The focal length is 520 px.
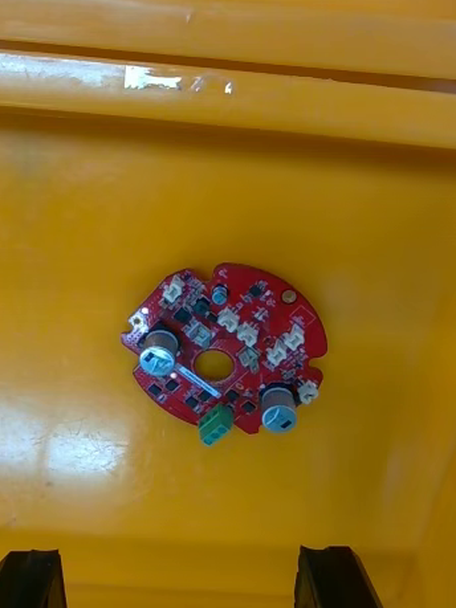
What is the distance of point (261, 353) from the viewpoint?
243mm

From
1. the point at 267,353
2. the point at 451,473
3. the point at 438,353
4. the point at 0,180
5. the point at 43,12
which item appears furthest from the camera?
the point at 451,473

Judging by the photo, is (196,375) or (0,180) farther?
(196,375)

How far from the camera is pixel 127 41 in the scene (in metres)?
0.14

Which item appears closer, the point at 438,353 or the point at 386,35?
the point at 386,35

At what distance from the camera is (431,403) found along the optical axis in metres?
0.28

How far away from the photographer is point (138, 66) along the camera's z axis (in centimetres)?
14.8

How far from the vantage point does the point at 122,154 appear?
0.22 meters

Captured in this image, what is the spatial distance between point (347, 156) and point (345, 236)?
0.113ft

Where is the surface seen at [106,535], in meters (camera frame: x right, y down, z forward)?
(-0.070, 0.134, 0.290)

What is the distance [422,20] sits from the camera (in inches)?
5.92

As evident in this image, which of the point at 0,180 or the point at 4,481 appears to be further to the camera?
the point at 4,481

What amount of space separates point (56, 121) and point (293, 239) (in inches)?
4.41

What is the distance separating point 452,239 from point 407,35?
0.376 feet

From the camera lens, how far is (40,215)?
222 millimetres

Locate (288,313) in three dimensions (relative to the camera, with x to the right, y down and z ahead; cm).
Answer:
(2.6, 0.4, 23.4)

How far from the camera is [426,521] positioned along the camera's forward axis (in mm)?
303

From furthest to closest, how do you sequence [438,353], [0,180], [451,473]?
1. [451,473]
2. [438,353]
3. [0,180]

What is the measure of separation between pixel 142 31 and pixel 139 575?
28.8 centimetres

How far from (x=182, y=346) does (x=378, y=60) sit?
14.2 cm

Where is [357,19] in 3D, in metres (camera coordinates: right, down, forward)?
(0.035, -0.079, 0.149)

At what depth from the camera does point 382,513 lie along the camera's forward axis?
299 millimetres

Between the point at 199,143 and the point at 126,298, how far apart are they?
3.00 inches
